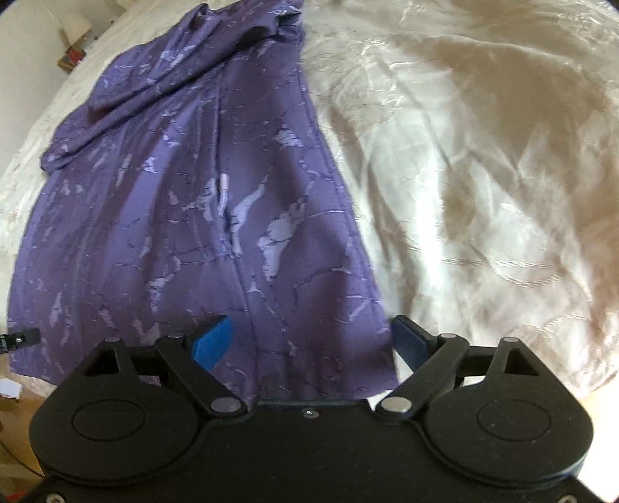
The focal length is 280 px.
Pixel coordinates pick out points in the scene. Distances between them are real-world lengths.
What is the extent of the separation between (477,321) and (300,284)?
0.09 metres

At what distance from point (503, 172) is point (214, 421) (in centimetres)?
16.5

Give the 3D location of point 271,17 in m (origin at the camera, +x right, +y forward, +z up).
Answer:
(-0.039, 0.200, 0.226)

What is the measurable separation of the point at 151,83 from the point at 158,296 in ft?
0.83

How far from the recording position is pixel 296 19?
0.712 ft

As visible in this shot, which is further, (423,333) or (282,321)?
(282,321)

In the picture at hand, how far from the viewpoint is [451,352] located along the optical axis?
77 mm

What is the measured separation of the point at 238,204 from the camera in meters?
0.15

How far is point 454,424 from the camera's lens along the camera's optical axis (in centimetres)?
4.5

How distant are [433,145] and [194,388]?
0.521ft

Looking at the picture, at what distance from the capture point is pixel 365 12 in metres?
0.22

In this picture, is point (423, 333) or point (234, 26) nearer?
point (423, 333)

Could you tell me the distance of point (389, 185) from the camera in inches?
5.63

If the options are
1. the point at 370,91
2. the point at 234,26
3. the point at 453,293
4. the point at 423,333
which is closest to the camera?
the point at 423,333

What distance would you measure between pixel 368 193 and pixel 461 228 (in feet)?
0.17

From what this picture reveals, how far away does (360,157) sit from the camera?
152mm

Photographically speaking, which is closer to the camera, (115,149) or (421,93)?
(421,93)

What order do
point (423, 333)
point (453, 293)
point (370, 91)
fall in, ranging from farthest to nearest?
1. point (370, 91)
2. point (453, 293)
3. point (423, 333)

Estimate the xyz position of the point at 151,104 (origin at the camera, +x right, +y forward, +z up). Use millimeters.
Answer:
(-182, 251, 169)

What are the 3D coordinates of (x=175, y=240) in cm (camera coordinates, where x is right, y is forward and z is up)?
(-8.3, 15.8, 0.8)

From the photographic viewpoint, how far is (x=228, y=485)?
0.03 meters

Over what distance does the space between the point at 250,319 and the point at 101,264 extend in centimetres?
13.3

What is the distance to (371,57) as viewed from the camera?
0.577 ft
